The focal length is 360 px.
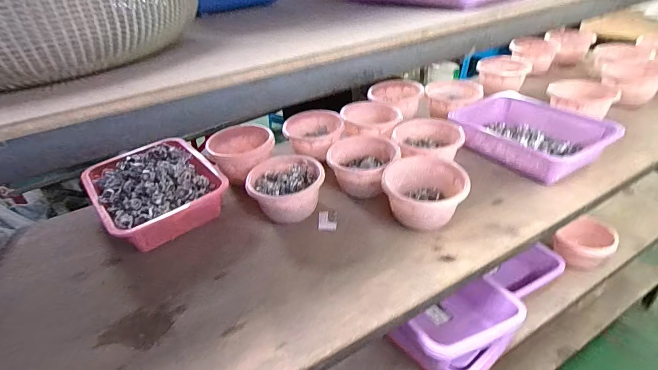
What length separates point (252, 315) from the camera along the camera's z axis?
0.538m

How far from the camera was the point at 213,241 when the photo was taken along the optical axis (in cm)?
67.0

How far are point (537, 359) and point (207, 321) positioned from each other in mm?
1070

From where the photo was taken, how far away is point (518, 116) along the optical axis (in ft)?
2.889

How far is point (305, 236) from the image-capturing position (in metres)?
0.666

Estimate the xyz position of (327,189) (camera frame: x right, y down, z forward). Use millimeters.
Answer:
(-3, 10, 739)

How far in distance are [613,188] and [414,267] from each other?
1.431 feet

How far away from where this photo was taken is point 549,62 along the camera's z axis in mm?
1115

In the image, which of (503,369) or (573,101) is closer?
(573,101)

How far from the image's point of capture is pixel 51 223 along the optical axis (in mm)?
743

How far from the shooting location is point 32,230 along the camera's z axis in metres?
0.718

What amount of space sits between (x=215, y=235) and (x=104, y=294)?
0.643 ft

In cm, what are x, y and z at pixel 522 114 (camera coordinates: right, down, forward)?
(46.6, -16.9, 87.3)

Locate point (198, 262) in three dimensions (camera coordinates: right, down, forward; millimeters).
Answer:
(-227, 135, 629)

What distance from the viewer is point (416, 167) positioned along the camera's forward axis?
0.695m

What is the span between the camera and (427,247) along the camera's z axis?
615 mm

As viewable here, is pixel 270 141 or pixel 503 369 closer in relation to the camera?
pixel 270 141

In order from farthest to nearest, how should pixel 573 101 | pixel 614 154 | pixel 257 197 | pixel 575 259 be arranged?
pixel 575 259, pixel 573 101, pixel 614 154, pixel 257 197

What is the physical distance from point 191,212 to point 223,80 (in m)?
0.460

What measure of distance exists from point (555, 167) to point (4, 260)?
3.419 ft

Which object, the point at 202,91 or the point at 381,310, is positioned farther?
the point at 381,310

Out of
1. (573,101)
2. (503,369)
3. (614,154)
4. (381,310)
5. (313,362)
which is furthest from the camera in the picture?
(503,369)

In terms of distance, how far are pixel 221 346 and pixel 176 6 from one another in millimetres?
419
